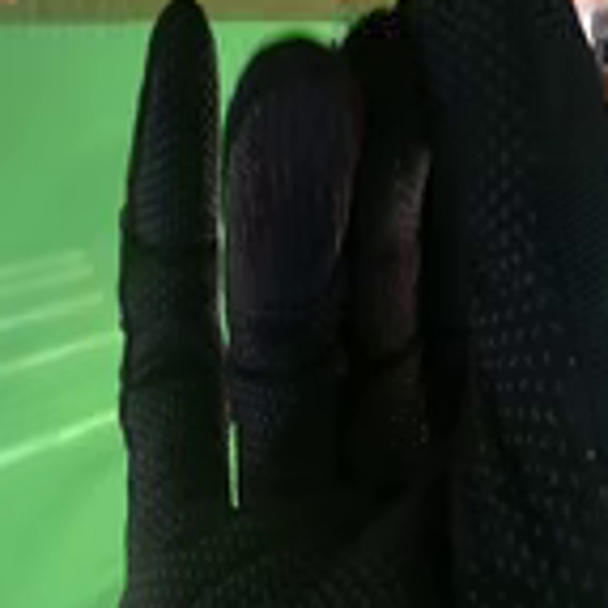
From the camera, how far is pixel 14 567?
106.2 cm

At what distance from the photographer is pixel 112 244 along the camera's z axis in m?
1.08

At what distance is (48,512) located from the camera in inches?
42.42

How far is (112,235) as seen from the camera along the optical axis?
1080 millimetres

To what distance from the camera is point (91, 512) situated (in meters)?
1.09

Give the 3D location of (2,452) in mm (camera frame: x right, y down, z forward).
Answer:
(-624, 171, 1051)

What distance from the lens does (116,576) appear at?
1.12m

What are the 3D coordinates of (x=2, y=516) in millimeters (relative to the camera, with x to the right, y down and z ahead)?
(-624, 246, 1056)

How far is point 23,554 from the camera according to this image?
1065 mm

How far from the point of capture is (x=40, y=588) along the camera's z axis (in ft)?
3.54

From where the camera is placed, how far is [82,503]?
1087 millimetres
